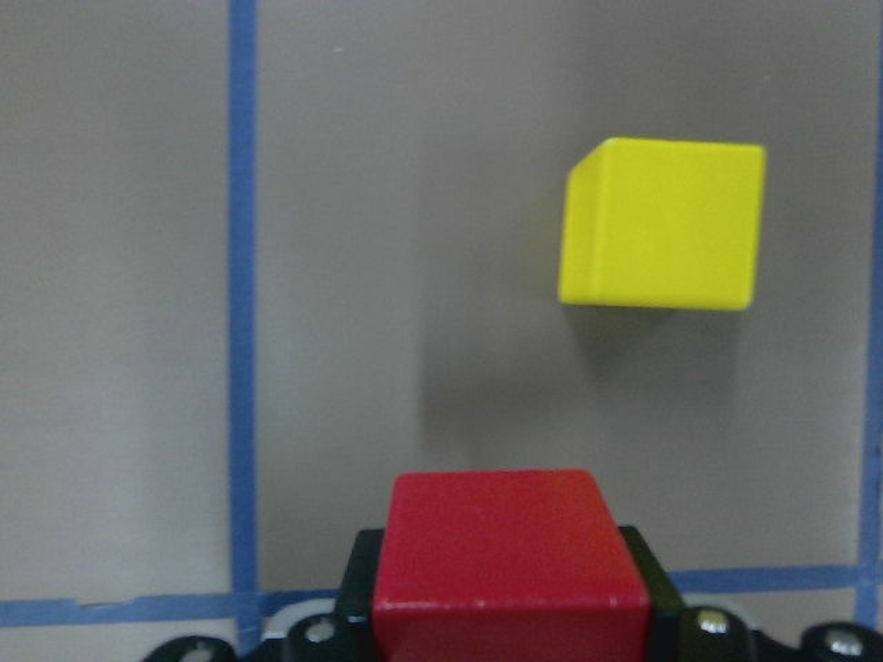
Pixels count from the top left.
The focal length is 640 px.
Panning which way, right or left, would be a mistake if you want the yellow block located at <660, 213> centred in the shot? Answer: left
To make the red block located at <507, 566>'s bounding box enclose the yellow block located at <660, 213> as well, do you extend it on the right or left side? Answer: right
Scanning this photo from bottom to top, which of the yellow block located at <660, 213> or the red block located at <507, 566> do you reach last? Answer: the yellow block
